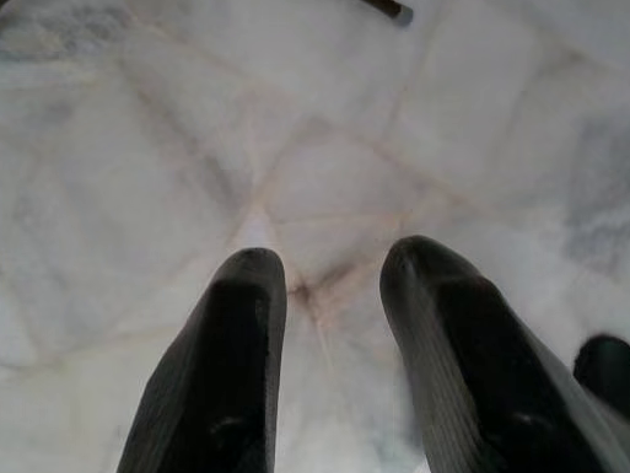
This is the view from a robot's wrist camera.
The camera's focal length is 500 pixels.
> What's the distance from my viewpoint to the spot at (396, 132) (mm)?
702 mm
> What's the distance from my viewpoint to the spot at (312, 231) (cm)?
69.7 cm
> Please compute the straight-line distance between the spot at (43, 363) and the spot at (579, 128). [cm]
82.3 cm
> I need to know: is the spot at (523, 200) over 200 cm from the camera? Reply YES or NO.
NO
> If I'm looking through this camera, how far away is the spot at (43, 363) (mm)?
704 mm
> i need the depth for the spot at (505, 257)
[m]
0.675 m
